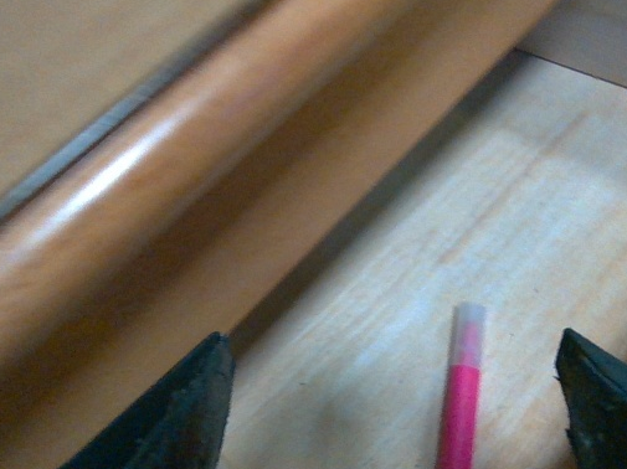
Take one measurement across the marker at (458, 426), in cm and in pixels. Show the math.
True size ≈ 1.6 cm
Edge pixels: (441, 424), (475, 428)
Size in pixels = sqrt((475 - 441)^2 + (428 - 424)^2) = 34 px
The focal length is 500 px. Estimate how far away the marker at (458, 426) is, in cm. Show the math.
Distance from the camera = focal length * true size / size in pixels = 500 * 1.6 / 34 = 23.5 cm
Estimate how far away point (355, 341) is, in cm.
28.3
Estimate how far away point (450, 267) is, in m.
0.296
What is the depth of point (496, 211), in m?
0.308
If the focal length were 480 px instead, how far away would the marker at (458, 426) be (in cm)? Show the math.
Distance from the camera = focal length * true size / size in pixels = 480 * 1.6 / 34 = 22.6 cm
